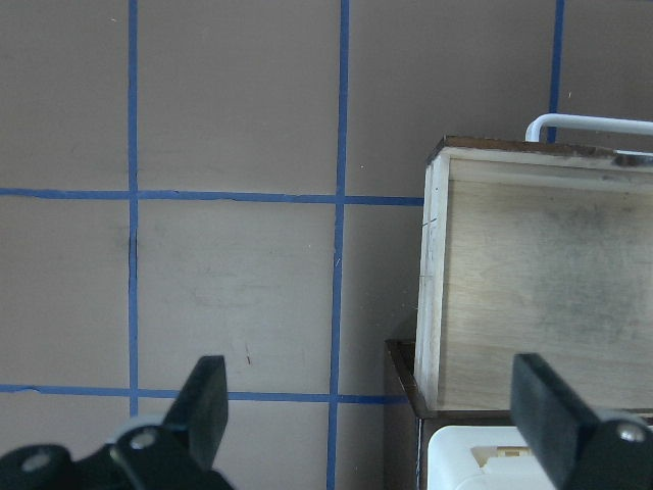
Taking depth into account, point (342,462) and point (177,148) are 16.4 inches apart.
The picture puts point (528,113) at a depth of 21.4 inches.
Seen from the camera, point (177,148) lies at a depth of 21.5 inches.
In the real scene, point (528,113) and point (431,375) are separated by 12.7 inches, point to point.
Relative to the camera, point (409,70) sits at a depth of 21.2 inches.
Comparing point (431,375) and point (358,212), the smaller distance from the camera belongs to point (431,375).
